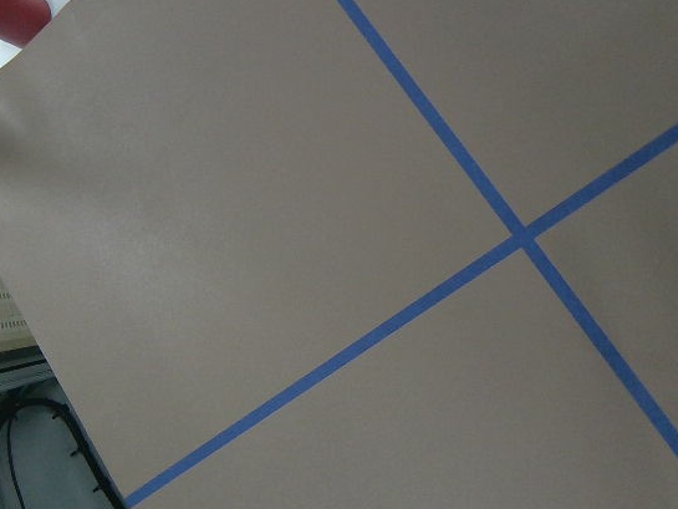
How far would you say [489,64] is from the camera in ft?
1.371

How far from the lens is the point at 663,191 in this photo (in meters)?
0.388

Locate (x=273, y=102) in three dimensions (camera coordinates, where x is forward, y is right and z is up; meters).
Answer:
(0.463, -0.053, 0.122)

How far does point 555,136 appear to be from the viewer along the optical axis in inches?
16.00

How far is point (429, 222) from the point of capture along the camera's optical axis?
0.430m

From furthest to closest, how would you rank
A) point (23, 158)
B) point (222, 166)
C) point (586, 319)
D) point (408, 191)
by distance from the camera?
point (23, 158) → point (222, 166) → point (408, 191) → point (586, 319)

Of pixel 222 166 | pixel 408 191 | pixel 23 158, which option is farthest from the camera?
pixel 23 158

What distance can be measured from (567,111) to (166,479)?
1.414 feet

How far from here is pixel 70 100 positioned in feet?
1.692

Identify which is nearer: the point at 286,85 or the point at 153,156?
the point at 286,85

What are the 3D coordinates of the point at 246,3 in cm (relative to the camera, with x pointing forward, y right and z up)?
(46.9, -7.5, 20.6)

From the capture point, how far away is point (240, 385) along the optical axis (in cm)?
47.3

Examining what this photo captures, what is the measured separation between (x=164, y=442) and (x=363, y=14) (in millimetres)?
386

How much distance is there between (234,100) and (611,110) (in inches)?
11.14

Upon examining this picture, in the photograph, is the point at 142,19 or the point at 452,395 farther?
the point at 142,19

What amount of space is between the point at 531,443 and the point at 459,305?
0.107 m

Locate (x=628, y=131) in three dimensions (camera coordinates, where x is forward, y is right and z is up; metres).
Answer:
(0.394, 0.195, 0.083)

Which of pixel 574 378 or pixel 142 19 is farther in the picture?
pixel 142 19

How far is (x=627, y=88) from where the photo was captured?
0.394 meters

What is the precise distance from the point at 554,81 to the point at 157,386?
394 mm

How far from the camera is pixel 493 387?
1.376 ft

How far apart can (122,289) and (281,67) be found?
23.4 cm

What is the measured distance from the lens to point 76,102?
0.514 meters
